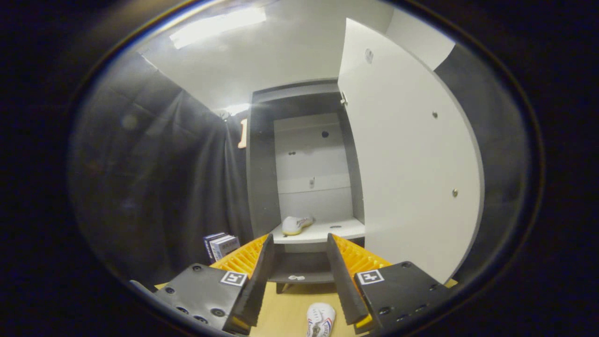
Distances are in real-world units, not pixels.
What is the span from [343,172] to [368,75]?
530mm

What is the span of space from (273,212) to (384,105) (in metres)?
0.577

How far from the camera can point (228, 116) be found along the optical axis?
1.045 meters

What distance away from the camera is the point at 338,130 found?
2.467 feet

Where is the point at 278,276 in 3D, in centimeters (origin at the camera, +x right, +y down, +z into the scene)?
(-9.3, 42.9, 43.6)

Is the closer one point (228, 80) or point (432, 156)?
point (432, 156)

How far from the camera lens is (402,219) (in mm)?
220

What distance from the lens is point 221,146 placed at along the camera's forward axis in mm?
1026

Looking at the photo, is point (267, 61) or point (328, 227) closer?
point (328, 227)

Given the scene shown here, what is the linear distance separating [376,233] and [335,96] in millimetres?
564

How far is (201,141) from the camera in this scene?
2.703 ft

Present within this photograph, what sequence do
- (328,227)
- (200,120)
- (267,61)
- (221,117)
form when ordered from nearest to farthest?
(328,227) < (267,61) < (200,120) < (221,117)

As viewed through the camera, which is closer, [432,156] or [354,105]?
[432,156]

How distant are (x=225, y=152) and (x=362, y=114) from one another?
3.283 ft

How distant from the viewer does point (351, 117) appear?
0.438 m

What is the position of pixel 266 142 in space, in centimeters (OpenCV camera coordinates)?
(-15.9, -15.7, 64.1)

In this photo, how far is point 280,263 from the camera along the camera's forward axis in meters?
0.550

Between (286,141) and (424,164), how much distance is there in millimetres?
688

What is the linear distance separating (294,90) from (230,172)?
778 millimetres

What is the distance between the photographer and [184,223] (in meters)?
0.607

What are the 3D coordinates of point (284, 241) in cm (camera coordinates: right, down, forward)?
(-5.7, 23.2, 42.3)

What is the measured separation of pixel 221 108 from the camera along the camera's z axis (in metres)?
1.053

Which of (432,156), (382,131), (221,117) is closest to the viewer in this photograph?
(432,156)
